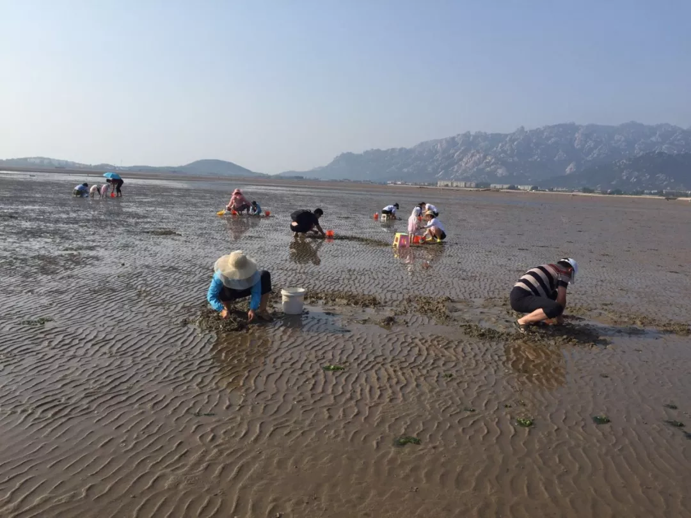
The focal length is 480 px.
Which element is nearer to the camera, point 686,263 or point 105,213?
point 686,263

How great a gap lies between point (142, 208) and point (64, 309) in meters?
21.9

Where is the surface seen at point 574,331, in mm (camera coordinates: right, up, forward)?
(4231, -1339, 8820)

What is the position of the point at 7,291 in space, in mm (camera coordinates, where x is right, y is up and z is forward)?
(-6539, -626, 9266)

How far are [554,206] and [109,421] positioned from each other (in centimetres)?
5644

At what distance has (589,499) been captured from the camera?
4.29 meters

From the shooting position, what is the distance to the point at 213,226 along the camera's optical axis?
859 inches

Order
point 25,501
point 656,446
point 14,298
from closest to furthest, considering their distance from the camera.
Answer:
point 25,501, point 656,446, point 14,298

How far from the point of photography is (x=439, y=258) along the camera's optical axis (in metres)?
16.0

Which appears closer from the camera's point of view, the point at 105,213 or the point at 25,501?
the point at 25,501

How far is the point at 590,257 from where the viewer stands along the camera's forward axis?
17953mm

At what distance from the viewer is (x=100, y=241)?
1577cm

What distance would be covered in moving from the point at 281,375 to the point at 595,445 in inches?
151

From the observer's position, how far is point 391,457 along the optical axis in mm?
4715

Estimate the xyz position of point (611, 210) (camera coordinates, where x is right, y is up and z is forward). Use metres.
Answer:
(27.91, 5.13, 50.09)

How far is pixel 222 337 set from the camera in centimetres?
757

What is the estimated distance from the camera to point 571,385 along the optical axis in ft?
21.9

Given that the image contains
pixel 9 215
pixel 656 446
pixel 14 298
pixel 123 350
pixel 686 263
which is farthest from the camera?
pixel 9 215

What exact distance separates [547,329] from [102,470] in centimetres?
743

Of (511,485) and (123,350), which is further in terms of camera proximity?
(123,350)

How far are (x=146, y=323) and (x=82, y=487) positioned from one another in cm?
424

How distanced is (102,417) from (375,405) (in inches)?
119

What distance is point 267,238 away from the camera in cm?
1864
